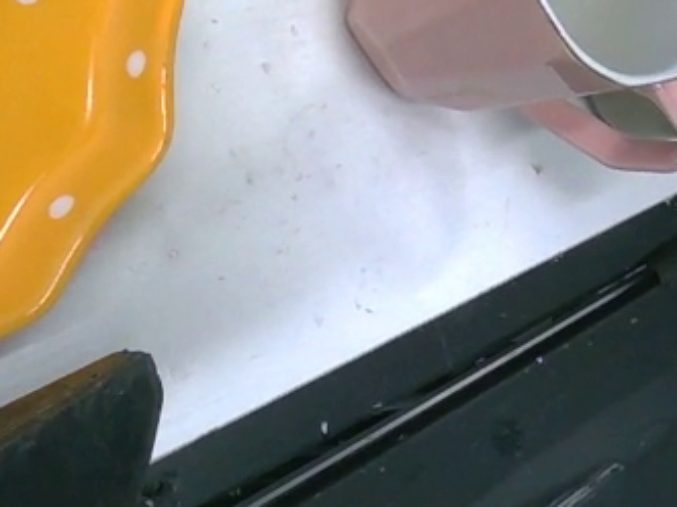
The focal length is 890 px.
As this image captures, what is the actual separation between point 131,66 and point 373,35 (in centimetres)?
10.6

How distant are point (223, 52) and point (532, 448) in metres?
0.197

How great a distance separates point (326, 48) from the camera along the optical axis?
0.321m

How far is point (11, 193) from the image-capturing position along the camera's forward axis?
0.227 m

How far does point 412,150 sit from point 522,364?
0.101 meters

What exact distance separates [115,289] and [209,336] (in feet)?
0.111

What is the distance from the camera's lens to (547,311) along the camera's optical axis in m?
0.369

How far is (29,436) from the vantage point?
10.9cm

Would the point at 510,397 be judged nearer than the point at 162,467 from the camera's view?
No

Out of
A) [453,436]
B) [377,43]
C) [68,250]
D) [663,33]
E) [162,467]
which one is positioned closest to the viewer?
[68,250]

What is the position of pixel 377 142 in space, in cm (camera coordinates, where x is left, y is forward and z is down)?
(-1.5, 32.9, -4.1)

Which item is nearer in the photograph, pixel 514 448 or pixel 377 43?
pixel 377 43

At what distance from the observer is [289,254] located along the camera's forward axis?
31.1 cm

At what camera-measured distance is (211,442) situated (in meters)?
0.299

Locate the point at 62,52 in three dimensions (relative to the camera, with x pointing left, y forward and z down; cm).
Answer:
(6.9, 23.4, -5.1)

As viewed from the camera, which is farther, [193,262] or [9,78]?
[193,262]

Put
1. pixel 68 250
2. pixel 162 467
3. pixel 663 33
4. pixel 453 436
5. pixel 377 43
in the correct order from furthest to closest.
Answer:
pixel 453 436, pixel 377 43, pixel 162 467, pixel 663 33, pixel 68 250

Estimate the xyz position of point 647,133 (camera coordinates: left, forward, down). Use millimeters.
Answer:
(-104, 289, -40)

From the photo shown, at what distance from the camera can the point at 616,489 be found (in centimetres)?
37.8

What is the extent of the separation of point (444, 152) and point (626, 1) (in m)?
0.098

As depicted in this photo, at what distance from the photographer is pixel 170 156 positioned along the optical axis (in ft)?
0.963

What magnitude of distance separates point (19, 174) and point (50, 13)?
42 mm

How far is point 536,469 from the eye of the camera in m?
0.359
